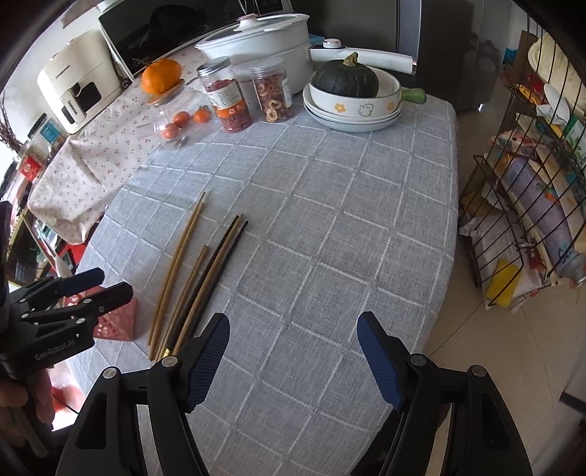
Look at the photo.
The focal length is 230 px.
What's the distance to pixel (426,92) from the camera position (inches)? 17.6
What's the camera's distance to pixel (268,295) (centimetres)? 24.8
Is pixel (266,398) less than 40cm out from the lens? yep
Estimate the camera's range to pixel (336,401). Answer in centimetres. 19.4
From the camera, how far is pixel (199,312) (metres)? 0.252
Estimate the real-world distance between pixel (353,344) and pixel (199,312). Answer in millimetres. 181
